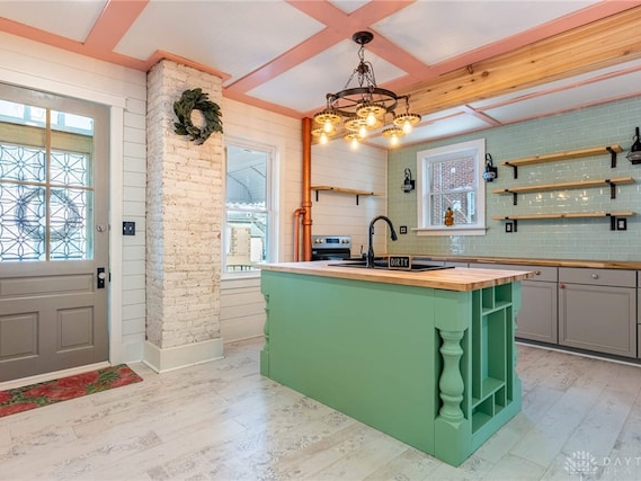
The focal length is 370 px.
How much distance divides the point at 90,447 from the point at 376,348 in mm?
1688

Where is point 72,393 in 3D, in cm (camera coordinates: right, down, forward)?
(-184, 114, 280)

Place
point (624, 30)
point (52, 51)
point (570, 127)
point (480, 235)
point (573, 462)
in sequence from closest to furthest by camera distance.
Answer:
point (573, 462)
point (624, 30)
point (52, 51)
point (570, 127)
point (480, 235)

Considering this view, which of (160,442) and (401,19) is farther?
(401,19)

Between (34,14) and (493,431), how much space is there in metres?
4.09

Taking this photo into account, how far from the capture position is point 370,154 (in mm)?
5714

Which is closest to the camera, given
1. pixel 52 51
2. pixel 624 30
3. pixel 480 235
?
pixel 624 30

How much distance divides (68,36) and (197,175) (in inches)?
54.7

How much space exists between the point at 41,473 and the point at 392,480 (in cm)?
172

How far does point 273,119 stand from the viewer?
4507 mm

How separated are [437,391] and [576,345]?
2488mm

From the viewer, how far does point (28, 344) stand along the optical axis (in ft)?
9.91

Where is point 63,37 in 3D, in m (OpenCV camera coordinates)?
(-2.00, -1.58, 2.94)

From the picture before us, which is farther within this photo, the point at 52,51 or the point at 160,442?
the point at 52,51

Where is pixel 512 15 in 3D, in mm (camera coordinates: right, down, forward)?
(1301, -1530, 2488)

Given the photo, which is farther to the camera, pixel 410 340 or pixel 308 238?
pixel 308 238

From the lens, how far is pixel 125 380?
10.0 feet

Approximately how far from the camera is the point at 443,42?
284 cm

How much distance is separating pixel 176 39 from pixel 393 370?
292 centimetres

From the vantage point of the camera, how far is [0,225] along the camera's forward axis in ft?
9.57

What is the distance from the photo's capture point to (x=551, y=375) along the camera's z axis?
10.1ft

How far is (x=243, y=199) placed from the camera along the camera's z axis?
440 cm

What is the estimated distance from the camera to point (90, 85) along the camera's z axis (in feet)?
10.7
